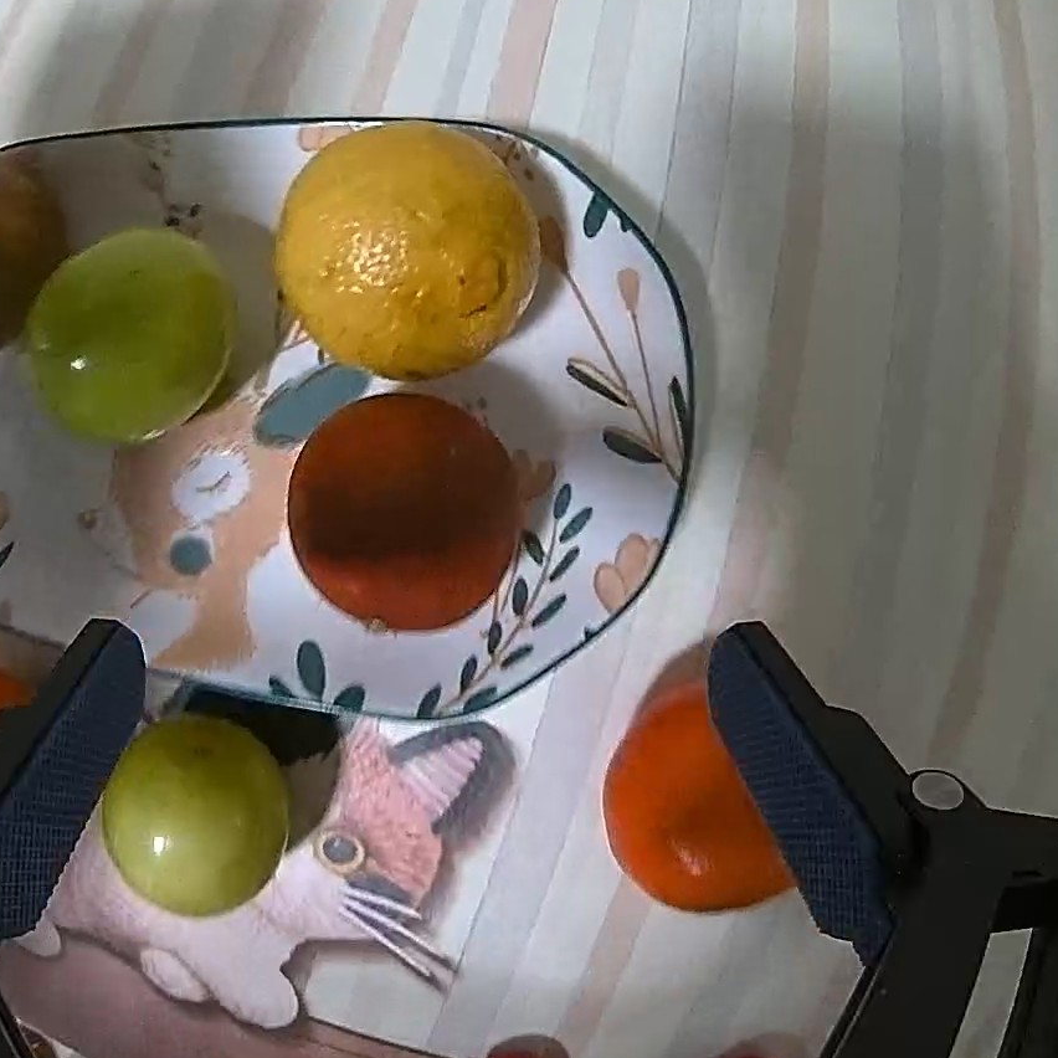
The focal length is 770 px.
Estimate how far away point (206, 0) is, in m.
0.253
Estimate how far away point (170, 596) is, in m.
0.212
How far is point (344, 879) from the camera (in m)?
0.207
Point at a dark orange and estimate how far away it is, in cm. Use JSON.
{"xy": [687, 833], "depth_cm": 15.2}
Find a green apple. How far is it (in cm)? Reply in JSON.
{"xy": [196, 800], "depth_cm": 17.2}
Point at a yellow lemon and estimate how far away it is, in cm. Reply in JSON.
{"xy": [404, 239], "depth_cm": 15.8}
